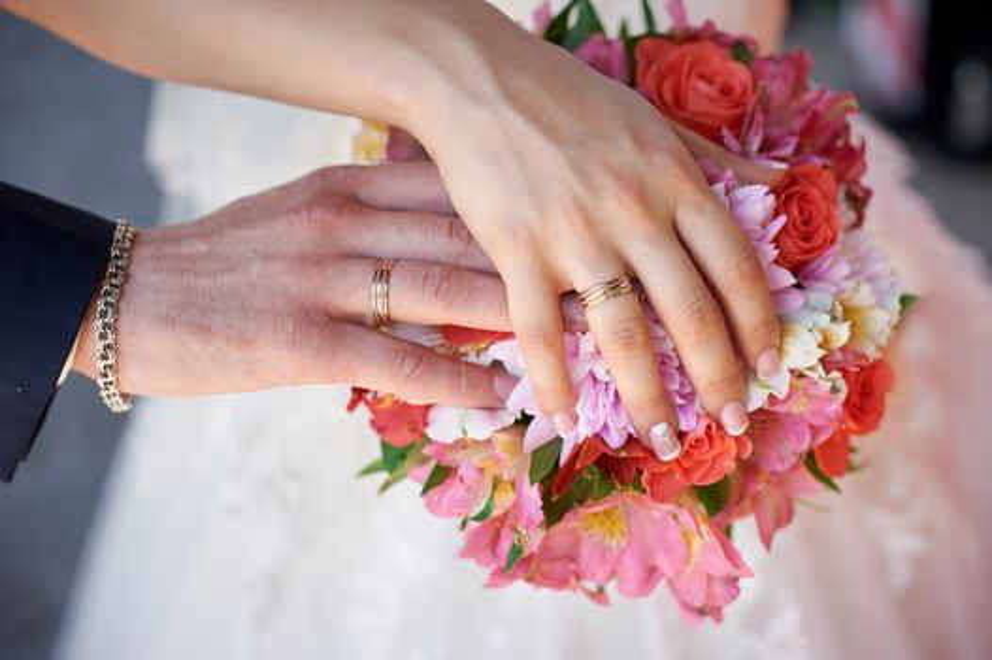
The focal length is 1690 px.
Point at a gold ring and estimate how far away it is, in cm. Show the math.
Position in the image: (381, 293)
Edges: (378, 329), (383, 259)
Apparent size = sqrt((383 - 378)^2 + (329 - 259)^2) = 70 px
Actual size: about 2.5 cm
Distance = focal length * actual size / apparent size = 1690 * 2.5 / 70 = 60.4 cm
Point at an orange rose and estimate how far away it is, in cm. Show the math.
Position in the image: (694, 83)
Edges: (634, 51), (747, 112)
Apparent size = sqrt((747 - 634)^2 + (112 - 51)^2) = 128 px
Actual size: about 4.7 cm
Distance = focal length * actual size / apparent size = 1690 * 4.7 / 128 = 62.1 cm
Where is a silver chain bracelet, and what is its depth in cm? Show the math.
Position in the image: (110, 317)
Edges: (108, 406), (119, 221)
Apparent size = sqrt((119 - 108)^2 + (406 - 221)^2) = 185 px
Actual size: about 6.7 cm
Distance = focal length * actual size / apparent size = 1690 * 6.7 / 185 = 61.2 cm
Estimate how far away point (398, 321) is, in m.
0.613
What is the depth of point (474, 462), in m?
0.593
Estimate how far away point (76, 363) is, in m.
0.620
